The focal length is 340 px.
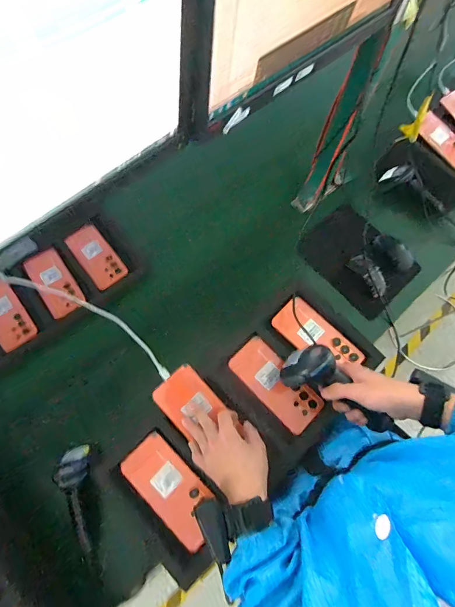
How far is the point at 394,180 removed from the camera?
918 mm

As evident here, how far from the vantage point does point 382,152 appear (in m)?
0.904

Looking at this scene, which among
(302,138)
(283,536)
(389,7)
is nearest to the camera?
(283,536)

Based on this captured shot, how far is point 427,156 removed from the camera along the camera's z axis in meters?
0.871

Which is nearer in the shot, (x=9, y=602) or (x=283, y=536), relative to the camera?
(x=283, y=536)

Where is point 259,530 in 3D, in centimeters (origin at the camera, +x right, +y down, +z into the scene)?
(4.0, 27.9, 42.1)

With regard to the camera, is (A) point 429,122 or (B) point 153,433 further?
(A) point 429,122

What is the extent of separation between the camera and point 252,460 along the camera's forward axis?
469mm

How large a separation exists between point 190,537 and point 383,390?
1.211ft

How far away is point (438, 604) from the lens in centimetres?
24.2

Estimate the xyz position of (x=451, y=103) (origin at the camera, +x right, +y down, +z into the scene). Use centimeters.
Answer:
(62.2, -55.5, 95.1)

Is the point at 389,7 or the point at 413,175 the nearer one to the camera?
the point at 389,7

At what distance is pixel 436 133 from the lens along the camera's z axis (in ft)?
3.061

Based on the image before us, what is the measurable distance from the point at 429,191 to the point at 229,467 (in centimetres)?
83.7

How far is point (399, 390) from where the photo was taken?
0.468m

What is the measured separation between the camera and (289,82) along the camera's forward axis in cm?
44.4

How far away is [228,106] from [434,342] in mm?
1572

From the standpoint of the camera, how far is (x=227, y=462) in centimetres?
47.7

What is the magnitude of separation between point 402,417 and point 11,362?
760 mm

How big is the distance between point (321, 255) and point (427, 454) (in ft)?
1.806

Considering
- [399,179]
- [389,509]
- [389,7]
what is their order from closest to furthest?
[389,509] → [389,7] → [399,179]

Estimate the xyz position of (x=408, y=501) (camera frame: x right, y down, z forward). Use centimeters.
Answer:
(17.3, 19.0, 32.9)

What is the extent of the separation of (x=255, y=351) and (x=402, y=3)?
577 millimetres
